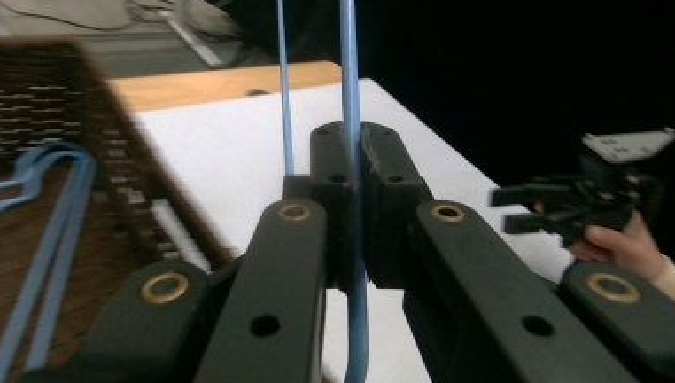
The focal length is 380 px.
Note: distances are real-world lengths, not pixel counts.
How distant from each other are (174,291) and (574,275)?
6.6 cm

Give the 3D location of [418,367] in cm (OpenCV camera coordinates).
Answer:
(7.4, 16.1, 35.3)

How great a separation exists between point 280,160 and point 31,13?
177.9 centimetres

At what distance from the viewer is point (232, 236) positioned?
0.372 meters

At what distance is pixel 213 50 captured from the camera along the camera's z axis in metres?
1.863

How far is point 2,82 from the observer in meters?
0.283

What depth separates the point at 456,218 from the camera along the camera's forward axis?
79 mm

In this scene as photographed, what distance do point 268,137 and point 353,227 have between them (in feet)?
1.418

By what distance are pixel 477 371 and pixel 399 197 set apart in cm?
4.0

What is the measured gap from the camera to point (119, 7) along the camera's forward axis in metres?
1.857

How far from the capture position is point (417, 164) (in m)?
0.603

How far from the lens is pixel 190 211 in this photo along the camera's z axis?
0.791ft

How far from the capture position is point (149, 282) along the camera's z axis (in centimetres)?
6.2

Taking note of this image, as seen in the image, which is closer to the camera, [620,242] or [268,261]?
[268,261]

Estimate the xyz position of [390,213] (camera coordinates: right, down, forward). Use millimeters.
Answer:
(12, 5, 89)

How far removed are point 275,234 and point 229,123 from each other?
452 mm

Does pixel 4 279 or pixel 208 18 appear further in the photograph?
pixel 208 18

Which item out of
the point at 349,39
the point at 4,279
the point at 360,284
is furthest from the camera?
the point at 4,279

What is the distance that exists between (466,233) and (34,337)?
299 mm

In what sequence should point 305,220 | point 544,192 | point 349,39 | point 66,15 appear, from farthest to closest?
point 66,15 → point 544,192 → point 349,39 → point 305,220

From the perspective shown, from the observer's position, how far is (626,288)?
0.205 feet

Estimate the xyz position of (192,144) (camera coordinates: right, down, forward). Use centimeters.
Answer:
(-16.9, -5.5, 43.9)

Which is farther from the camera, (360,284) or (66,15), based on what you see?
(66,15)
